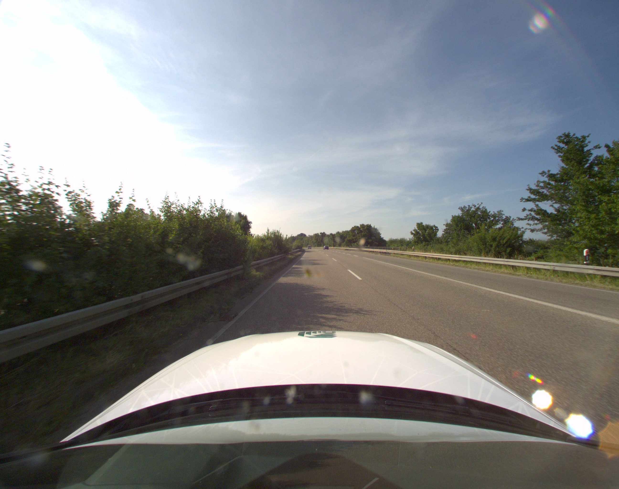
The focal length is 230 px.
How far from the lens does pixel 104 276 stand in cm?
335

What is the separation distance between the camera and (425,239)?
34952mm

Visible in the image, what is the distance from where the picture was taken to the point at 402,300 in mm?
6308

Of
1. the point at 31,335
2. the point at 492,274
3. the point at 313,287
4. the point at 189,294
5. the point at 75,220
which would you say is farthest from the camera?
the point at 492,274

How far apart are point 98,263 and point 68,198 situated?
1262 mm

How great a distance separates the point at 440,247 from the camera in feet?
92.7

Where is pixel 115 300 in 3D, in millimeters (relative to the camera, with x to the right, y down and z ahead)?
(-2828, 810, 3306)

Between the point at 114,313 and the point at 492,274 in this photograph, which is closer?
the point at 114,313

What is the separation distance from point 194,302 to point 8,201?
3436 millimetres

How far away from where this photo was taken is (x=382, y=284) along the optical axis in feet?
29.2

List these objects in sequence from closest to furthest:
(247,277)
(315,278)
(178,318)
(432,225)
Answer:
(178,318) → (247,277) → (315,278) → (432,225)

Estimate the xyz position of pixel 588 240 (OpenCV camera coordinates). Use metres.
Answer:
(14.54, -0.12, 12.25)

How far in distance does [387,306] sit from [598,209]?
1775cm

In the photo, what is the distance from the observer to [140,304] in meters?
3.82

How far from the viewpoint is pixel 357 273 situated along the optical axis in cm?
1252

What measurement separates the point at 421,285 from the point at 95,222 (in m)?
9.21

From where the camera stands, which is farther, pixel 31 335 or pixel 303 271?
pixel 303 271

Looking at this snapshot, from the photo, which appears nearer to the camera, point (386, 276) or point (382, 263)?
point (386, 276)

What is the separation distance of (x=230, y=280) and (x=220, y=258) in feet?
6.26

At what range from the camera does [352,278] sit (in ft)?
34.4

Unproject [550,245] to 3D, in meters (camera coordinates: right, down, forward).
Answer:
(16.78, 0.15, 16.43)

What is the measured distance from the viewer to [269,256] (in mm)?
15905

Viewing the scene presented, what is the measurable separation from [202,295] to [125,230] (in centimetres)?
260
